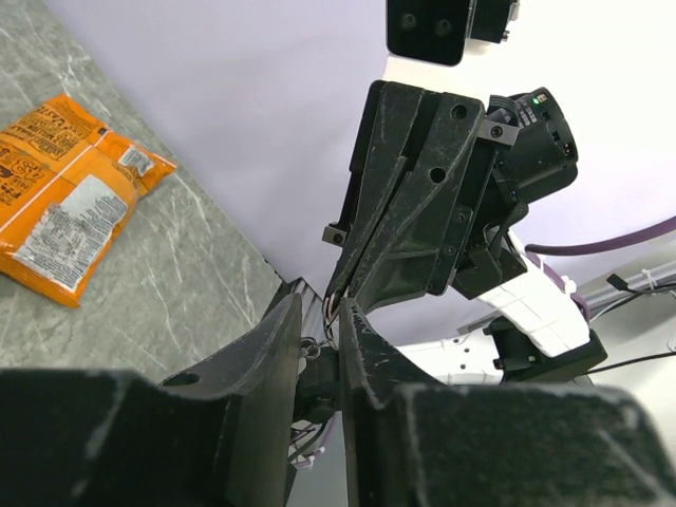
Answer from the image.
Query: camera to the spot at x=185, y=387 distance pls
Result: 6.9 cm.
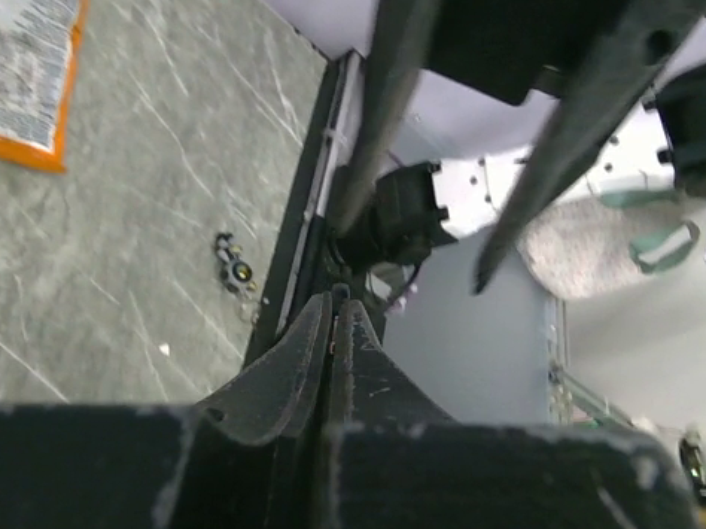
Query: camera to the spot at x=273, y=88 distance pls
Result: 64.5 cm.
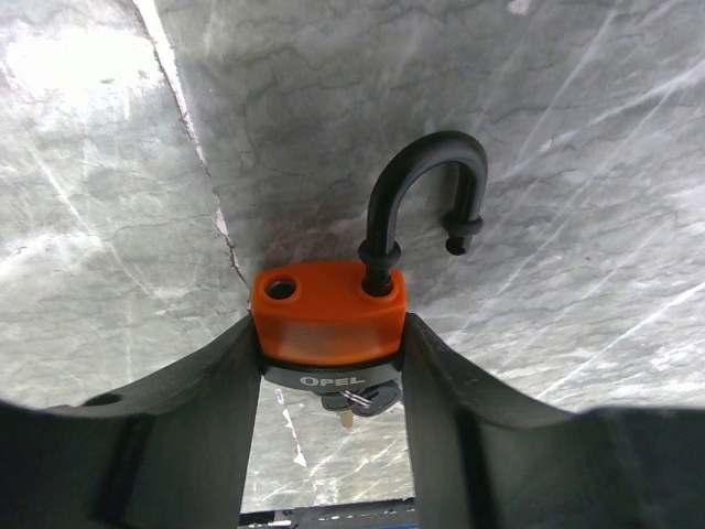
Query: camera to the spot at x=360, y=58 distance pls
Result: 8.6 cm.
